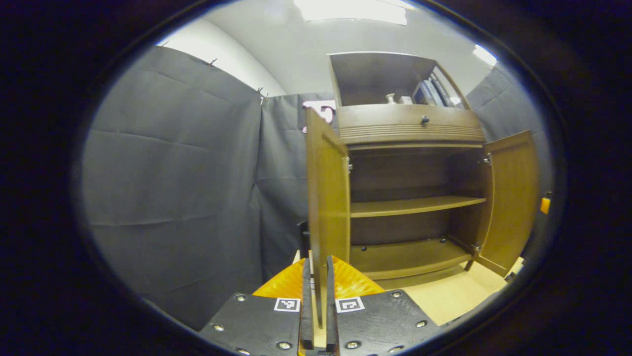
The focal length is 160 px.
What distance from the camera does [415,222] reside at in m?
0.69

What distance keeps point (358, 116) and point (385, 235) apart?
2.201 feet

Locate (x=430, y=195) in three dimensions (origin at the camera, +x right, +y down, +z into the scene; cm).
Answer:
(62.3, 9.0, 68.9)

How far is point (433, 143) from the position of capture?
0.42 meters

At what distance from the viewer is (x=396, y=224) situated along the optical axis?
717 millimetres

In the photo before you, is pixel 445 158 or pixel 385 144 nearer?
pixel 385 144

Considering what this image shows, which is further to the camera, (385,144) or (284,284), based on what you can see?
(385,144)

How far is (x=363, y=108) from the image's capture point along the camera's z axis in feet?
1.62

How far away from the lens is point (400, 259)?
539 mm

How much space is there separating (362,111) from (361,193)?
44.9 centimetres

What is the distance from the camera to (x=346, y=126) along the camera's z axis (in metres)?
0.51

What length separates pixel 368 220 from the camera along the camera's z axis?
747mm

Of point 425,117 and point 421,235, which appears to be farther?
point 421,235

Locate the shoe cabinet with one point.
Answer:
[410,198]

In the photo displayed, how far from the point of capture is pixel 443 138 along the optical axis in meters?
0.39

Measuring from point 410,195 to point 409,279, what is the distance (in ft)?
1.58

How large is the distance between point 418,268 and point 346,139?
0.62 meters

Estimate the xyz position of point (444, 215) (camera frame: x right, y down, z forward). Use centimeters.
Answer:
(72.5, 22.5, 64.5)
